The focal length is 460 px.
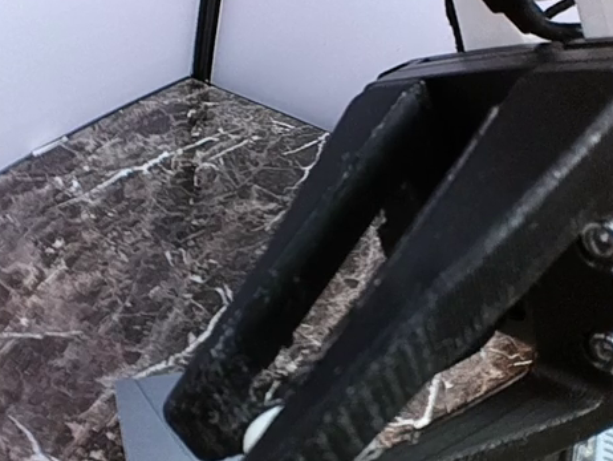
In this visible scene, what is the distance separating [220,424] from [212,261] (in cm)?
42.2

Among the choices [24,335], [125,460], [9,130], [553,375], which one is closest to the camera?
[553,375]

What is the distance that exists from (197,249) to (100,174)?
0.189m

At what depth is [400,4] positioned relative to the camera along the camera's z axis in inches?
25.81

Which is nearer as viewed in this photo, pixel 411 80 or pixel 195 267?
pixel 411 80

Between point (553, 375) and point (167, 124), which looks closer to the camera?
point (553, 375)

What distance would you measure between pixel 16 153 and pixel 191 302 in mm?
375

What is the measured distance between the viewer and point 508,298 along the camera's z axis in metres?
0.050

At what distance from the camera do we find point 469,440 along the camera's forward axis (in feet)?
0.203

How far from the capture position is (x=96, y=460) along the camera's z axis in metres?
0.300

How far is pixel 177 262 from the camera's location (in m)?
0.475

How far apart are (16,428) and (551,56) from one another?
41.1 centimetres

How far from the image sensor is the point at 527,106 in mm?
56

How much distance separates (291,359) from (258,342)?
1.160ft

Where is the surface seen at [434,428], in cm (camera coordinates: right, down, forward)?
(2.0, 3.2, 6.6)

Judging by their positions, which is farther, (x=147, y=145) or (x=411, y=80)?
(x=147, y=145)

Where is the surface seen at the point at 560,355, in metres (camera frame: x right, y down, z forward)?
(0.045, 0.022, 0.070)

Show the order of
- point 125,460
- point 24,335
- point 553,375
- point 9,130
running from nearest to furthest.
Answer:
point 553,375 < point 125,460 < point 24,335 < point 9,130

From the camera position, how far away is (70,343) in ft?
1.218

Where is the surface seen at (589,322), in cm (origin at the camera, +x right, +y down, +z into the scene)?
(4.4, 1.4, 6.1)

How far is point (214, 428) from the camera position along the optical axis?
7.4 centimetres

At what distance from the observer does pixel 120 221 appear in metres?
0.503

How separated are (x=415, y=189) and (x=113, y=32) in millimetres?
706
